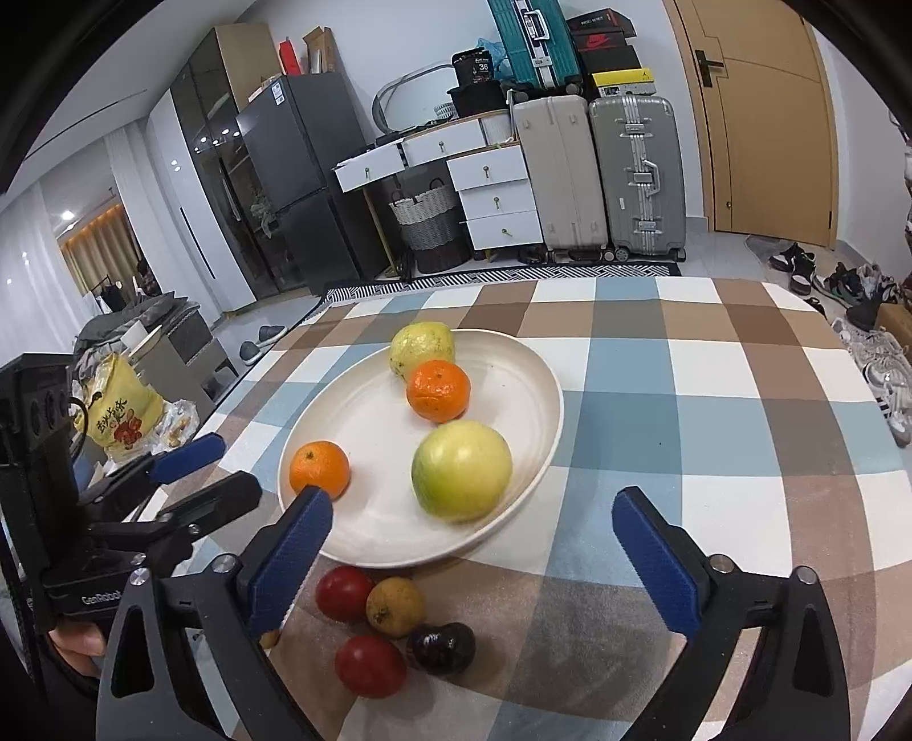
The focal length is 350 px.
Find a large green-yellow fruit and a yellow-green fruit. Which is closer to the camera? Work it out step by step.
Large green-yellow fruit: at (460, 471), depth ≈ 17.4 cm
Yellow-green fruit: at (422, 348), depth ≈ 27.0 cm
Comparison: 17.4 < 27.0
Answer: large green-yellow fruit
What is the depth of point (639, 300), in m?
0.324
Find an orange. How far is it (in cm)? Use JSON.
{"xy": [318, 469], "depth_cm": 21.4}
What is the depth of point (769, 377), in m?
0.204
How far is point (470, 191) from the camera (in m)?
1.542
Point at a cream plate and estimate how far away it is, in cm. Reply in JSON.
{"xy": [364, 410], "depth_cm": 30.2}
